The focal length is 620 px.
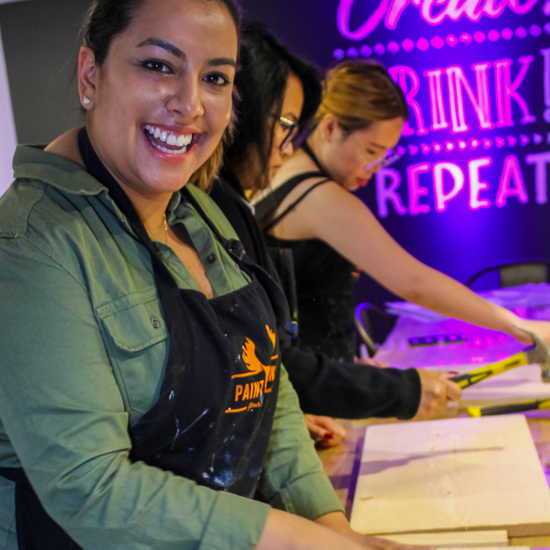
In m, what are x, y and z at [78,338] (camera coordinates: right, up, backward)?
(-0.20, -0.06, -0.62)

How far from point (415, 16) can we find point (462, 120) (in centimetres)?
28

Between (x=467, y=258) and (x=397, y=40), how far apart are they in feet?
1.94

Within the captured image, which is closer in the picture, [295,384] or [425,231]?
[295,384]

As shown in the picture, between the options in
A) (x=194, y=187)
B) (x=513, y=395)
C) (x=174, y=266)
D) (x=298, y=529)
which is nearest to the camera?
(x=298, y=529)

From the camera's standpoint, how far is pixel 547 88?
1540 millimetres

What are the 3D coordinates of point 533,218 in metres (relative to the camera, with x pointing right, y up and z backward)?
(0.67, 0.15, -1.61)

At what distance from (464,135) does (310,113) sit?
457 millimetres

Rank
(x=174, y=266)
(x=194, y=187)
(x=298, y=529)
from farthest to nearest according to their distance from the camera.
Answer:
1. (x=194, y=187)
2. (x=174, y=266)
3. (x=298, y=529)

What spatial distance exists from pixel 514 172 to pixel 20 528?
4.52 feet

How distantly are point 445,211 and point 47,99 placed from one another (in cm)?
102

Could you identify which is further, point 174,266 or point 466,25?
point 466,25

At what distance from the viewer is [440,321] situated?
5.76 feet

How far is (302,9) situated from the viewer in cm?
157

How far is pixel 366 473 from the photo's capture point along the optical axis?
114 centimetres

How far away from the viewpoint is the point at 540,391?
1.47 metres

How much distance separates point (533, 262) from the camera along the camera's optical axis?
1.61 meters

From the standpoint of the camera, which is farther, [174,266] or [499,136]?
[499,136]

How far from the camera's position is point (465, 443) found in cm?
121

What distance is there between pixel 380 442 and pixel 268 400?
1.45 feet

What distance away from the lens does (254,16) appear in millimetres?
1566

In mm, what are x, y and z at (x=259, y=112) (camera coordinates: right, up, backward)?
(-31, 329, -1252)

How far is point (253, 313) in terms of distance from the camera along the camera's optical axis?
881mm
